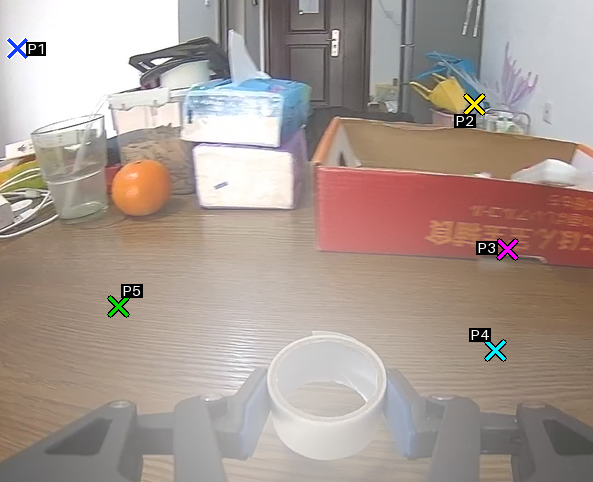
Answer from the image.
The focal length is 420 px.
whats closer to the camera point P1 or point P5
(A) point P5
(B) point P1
A
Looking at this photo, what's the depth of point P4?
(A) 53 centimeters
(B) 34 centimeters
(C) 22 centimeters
C
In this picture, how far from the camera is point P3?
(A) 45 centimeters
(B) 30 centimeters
B
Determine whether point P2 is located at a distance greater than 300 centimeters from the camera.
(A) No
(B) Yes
A
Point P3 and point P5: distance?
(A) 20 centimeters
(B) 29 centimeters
B
